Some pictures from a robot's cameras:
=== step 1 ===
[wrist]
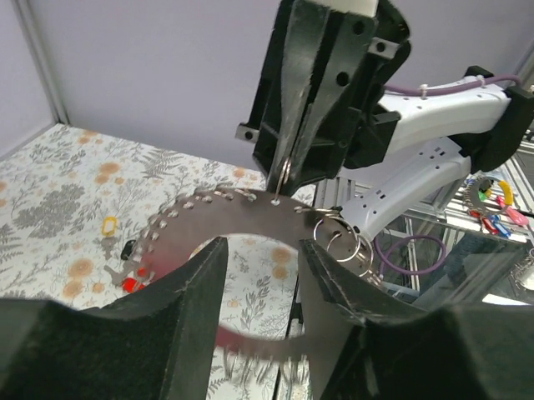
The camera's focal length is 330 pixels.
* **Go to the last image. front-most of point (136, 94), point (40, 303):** point (40, 303)
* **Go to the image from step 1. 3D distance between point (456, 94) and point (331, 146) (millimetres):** 266
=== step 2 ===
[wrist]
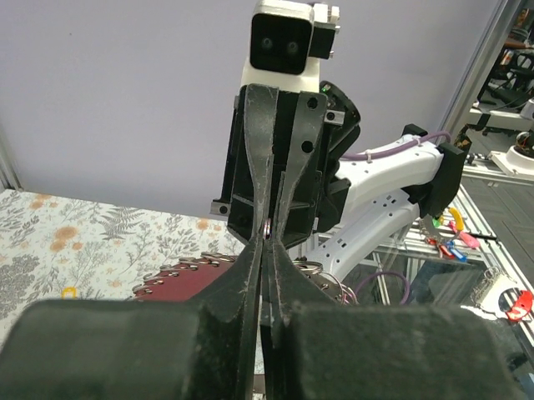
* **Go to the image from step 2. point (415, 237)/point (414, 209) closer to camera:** point (414, 209)
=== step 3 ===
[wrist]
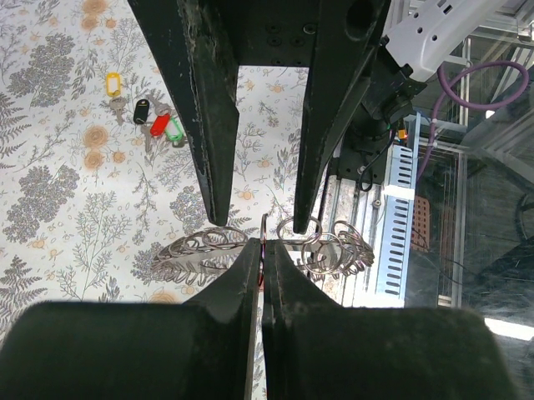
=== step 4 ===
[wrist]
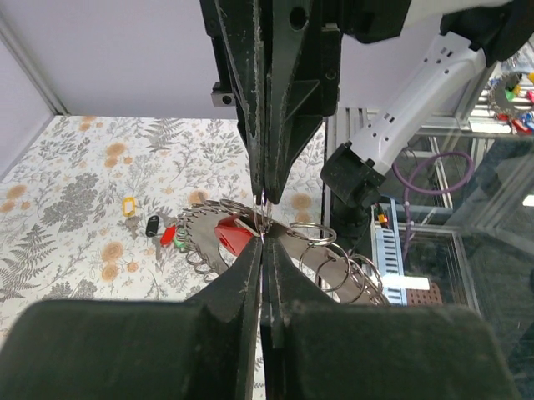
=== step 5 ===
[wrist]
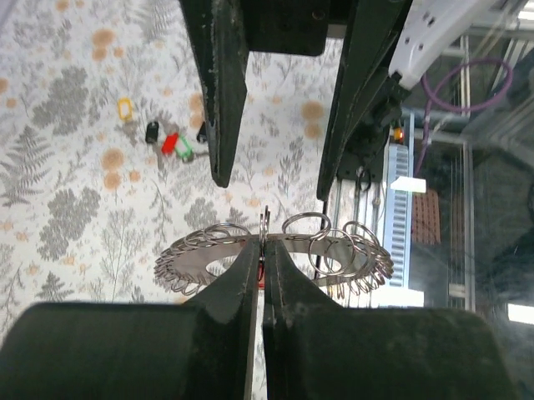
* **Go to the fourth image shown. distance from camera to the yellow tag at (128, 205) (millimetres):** 641
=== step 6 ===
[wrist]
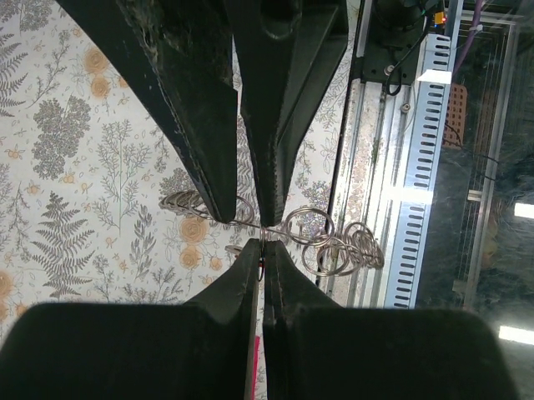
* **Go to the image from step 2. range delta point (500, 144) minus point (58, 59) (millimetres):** 2887
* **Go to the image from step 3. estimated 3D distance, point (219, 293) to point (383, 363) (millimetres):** 59
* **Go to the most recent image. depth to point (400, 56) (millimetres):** 428
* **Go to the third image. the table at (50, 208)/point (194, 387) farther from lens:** table at (50, 208)
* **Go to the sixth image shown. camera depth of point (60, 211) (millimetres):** 476
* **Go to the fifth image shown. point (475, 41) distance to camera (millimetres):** 611
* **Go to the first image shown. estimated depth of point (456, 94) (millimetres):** 384
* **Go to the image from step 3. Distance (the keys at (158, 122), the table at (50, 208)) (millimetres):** 204
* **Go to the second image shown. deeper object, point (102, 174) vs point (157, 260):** point (102, 174)
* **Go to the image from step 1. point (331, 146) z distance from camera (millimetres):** 215
